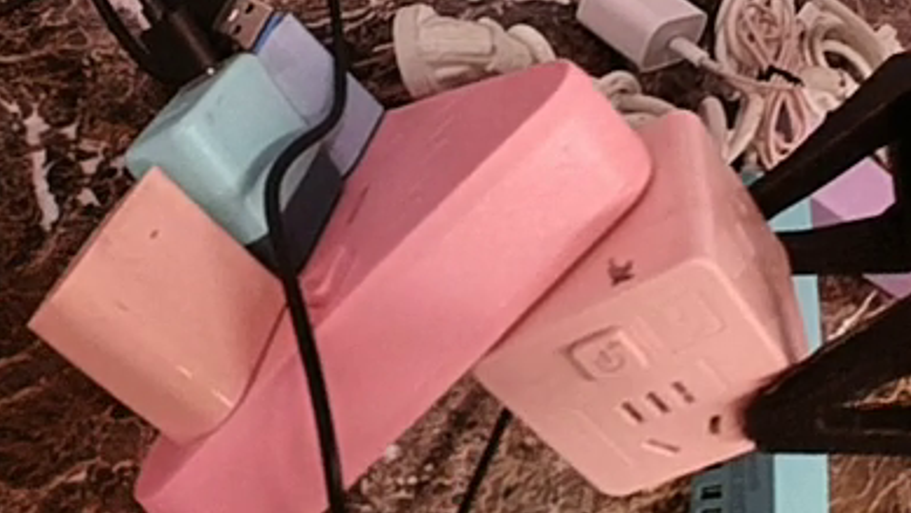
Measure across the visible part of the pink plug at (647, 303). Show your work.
Physical size ≈ 4.6 cm
Edge pixels: (584, 259), (761, 382)
Size in pixels = √((761 − 584)² + (382 − 259)²) = 216 px
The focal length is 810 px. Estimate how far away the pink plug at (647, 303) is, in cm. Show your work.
Distance from the camera = focal length × physical size ÷ size in pixels = 810 × 4.6 ÷ 216 = 17.2 cm
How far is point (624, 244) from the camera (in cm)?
16.1
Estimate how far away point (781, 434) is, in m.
0.17
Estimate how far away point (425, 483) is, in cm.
25.7
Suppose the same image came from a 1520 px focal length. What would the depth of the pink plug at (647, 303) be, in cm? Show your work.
Distance from the camera = focal length × physical size ÷ size in pixels = 1520 × 4.6 ÷ 216 = 32.4 cm
